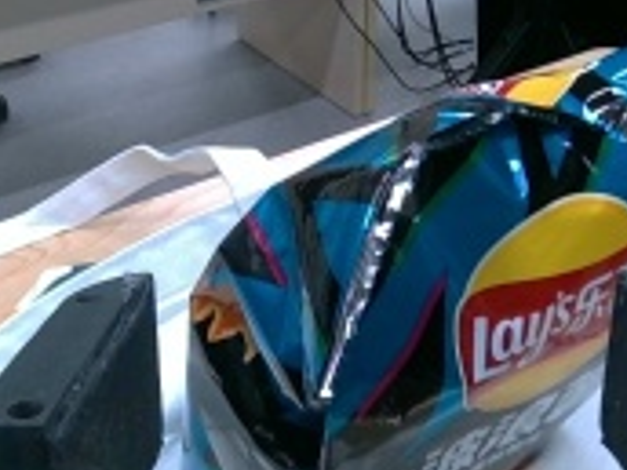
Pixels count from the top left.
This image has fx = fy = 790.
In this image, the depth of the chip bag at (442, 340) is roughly 18 cm.
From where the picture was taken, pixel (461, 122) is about 18 cm away.
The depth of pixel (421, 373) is 18 cm.
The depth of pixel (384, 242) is 17 cm.
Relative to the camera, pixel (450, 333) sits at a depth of 18 cm.
